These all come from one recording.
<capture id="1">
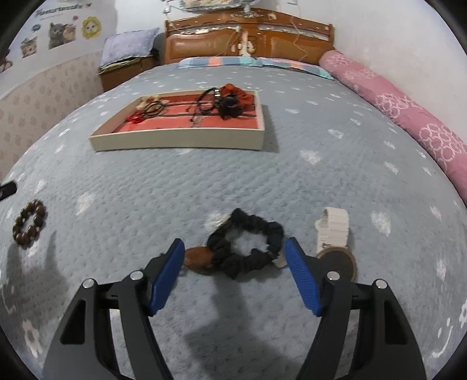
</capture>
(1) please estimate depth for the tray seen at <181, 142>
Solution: 26.2 cm
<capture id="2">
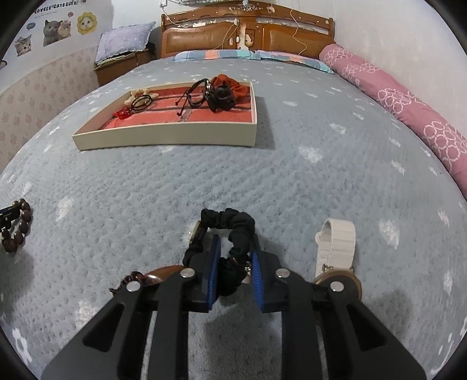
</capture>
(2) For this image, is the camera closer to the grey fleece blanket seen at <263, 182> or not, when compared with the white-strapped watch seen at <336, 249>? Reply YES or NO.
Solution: NO
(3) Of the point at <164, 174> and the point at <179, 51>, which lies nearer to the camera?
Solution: The point at <164, 174>
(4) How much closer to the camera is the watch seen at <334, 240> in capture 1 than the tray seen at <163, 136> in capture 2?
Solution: 9.1 cm
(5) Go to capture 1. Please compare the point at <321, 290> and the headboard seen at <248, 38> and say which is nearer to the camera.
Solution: The point at <321, 290>
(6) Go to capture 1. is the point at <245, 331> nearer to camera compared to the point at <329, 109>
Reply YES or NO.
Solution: YES
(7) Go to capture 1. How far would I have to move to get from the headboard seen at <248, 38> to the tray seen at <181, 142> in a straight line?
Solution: 175.0 cm
